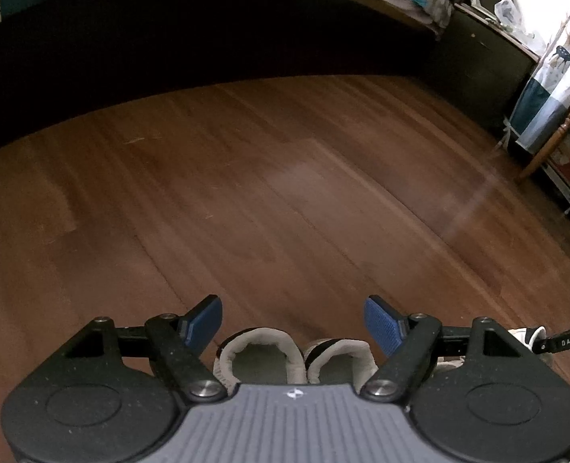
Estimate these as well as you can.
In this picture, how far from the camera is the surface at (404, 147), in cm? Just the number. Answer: 61.6
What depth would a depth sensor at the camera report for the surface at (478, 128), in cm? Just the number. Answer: 108.6
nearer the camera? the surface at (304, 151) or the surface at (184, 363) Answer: surface at (184, 363)
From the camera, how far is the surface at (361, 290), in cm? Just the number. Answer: 32.6
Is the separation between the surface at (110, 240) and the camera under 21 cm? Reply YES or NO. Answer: NO.
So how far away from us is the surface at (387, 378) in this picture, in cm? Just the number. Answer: 6.3
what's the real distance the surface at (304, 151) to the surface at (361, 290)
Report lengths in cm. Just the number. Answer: 24.6
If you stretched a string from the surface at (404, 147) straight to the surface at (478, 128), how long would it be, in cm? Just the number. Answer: 80.5
